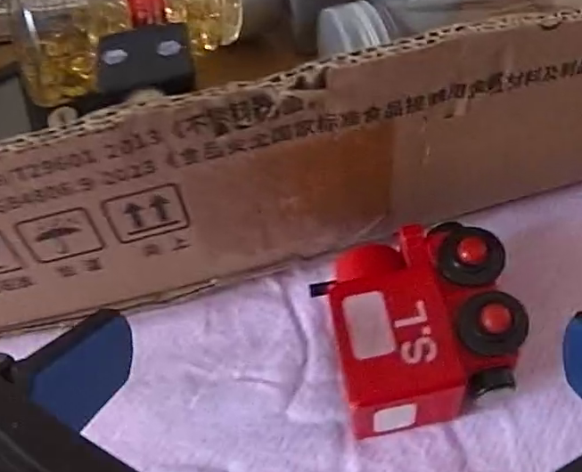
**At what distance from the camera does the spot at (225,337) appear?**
7.7 inches

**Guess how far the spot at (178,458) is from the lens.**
6.9 inches

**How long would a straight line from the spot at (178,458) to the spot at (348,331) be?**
2.3 inches

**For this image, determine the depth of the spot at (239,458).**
6.9 inches

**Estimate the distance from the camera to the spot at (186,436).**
7.0 inches

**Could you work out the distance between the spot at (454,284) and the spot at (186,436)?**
3.3 inches

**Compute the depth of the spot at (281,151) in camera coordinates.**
6.3 inches

